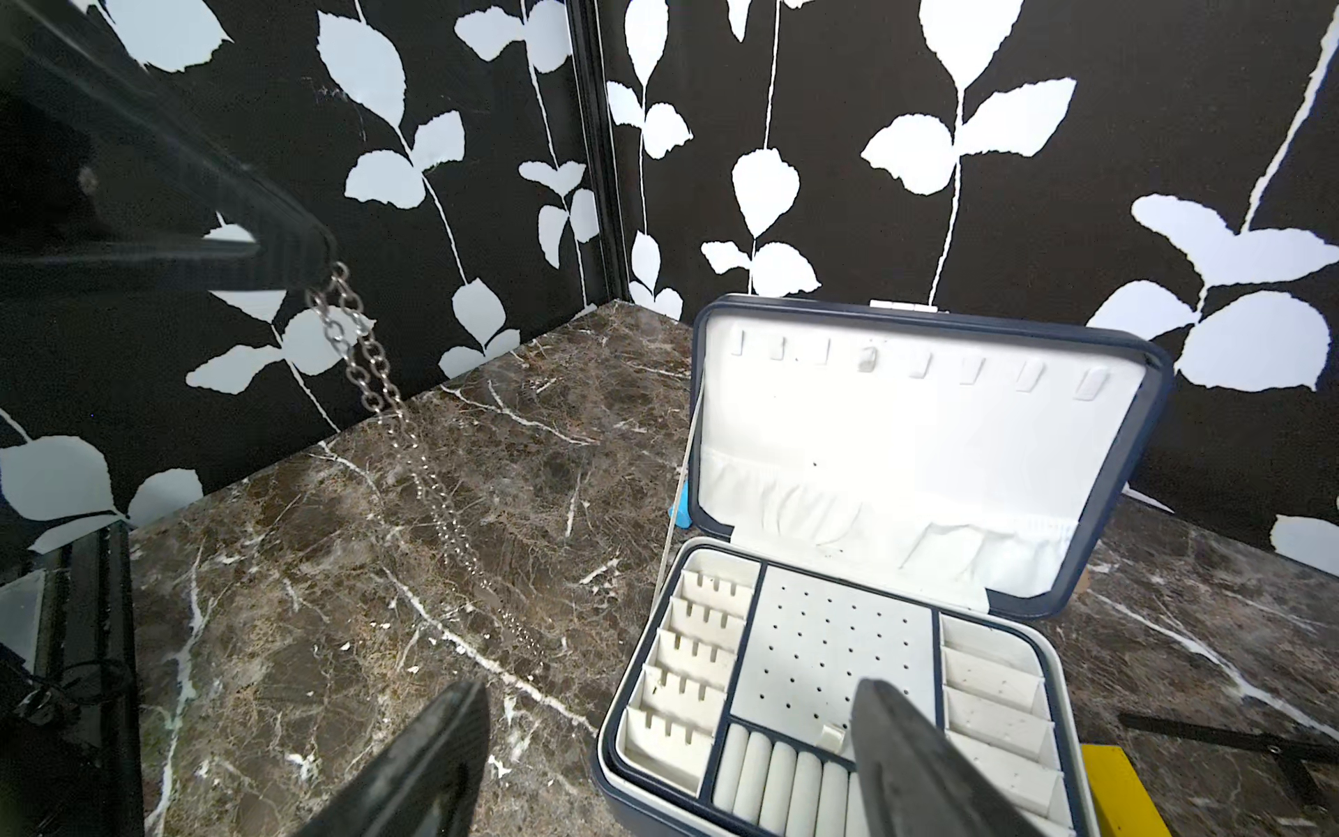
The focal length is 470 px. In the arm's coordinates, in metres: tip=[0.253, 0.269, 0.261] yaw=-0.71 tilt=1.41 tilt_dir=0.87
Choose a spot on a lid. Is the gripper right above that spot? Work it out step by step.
Lid: at (918, 451)
Going straight down, the gripper lands: below the picture
Error right in the picture ~ 0.143 m
Error up in the picture ~ 0.169 m
Picture right, in the arm's axes = (cos(yaw), sin(yaw)) = (cos(-0.71), sin(-0.71)) = (0.758, -0.652)
Picture up, in the arm's axes = (-sin(yaw), cos(yaw)) = (0.652, 0.758)
Move = error right * picture right + error up * picture up = 0.143 * (0.758, -0.652) + 0.169 * (0.652, 0.758) = (0.219, 0.035) m
Target = tip + move = (0.253, 0.269) + (0.219, 0.035) = (0.472, 0.304) m
Distance to move = sqrt(0.219**2 + 0.035**2) = 0.222 m
Lined up (within 0.02 m)? 0.222 >= 0.02, so no
